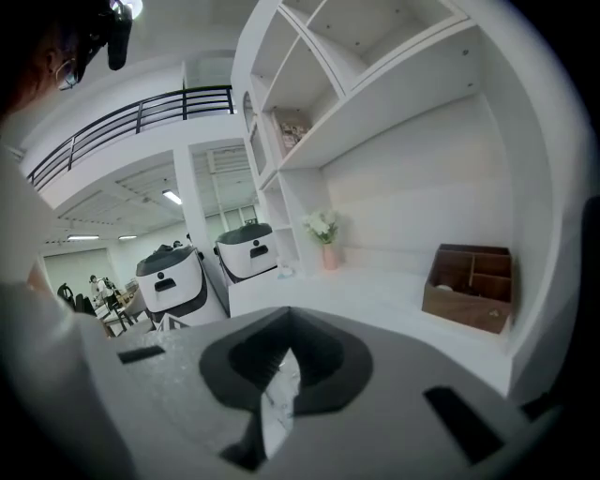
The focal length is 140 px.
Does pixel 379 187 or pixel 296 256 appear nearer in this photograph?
pixel 379 187

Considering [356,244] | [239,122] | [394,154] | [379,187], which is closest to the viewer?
[394,154]

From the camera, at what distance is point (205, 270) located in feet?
4.85

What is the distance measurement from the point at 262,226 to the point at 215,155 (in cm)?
188.6

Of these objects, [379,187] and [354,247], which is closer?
[379,187]

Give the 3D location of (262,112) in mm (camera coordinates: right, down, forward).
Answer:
(-146, -592, 524)

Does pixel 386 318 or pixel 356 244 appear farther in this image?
pixel 356 244

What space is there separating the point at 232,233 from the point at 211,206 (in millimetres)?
3285

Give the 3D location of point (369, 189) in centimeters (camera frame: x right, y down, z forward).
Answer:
(29.7, -18.9, 48.9)

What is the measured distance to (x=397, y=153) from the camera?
349 mm

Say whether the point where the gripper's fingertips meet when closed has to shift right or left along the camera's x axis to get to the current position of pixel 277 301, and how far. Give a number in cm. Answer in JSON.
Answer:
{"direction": "left", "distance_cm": 5.4}

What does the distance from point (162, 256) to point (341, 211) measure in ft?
4.07

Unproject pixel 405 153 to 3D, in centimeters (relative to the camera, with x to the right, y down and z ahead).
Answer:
(34.9, -26.6, 32.9)

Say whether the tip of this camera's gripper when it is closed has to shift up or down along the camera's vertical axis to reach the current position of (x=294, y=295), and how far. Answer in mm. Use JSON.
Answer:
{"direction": "down", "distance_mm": 168}

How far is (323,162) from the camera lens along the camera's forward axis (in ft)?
1.98

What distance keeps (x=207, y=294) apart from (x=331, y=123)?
1.34 metres

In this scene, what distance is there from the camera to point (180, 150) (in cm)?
132.0

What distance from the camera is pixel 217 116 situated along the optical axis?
147.4 cm

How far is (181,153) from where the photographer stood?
1.33 metres

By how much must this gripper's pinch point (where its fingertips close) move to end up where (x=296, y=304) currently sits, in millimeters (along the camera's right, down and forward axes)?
(19, 175, 356)

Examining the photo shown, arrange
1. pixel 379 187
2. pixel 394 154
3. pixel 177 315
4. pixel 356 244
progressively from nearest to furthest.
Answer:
1. pixel 394 154
2. pixel 379 187
3. pixel 356 244
4. pixel 177 315

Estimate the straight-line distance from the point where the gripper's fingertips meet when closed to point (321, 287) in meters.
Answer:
0.46

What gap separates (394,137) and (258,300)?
77.3 cm

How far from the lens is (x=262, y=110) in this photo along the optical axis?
0.51 metres

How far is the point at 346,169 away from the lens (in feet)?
1.80

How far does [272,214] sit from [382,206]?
1.941 ft

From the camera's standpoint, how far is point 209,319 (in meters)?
0.96
